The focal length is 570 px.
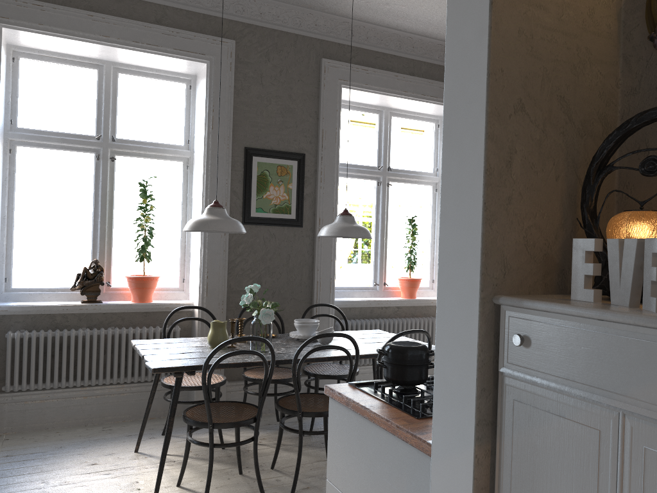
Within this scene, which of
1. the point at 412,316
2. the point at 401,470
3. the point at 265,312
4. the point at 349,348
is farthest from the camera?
the point at 412,316

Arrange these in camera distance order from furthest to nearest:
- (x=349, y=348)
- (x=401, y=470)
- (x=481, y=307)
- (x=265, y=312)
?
(x=349, y=348) → (x=265, y=312) → (x=401, y=470) → (x=481, y=307)

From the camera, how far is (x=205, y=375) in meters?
2.89

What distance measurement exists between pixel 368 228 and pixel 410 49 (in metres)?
4.63

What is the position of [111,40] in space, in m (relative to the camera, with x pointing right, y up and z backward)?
(-1.72, 1.47, -4.05)

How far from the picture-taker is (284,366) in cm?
472

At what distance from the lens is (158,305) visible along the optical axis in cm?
440

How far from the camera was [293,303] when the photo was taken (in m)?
4.75

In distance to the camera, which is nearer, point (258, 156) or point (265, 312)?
point (265, 312)

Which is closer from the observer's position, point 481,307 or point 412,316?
point 481,307

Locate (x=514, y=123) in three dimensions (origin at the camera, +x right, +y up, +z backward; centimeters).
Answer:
(39, 30, -139)

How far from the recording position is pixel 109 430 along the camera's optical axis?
4.12 m

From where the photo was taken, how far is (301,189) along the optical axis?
15.6ft

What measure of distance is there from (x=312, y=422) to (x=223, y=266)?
1.37 meters

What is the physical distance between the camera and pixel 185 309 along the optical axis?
4526 millimetres

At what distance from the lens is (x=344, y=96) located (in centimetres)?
521

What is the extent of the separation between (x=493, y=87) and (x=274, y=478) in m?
2.81

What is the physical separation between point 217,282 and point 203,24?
1993 millimetres

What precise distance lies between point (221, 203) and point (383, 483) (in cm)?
304

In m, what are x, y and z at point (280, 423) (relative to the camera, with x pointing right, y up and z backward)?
(-0.43, -1.05, -3.36)

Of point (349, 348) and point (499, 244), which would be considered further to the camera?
point (349, 348)

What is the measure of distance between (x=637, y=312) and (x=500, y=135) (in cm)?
53

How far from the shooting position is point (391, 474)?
5.83 ft
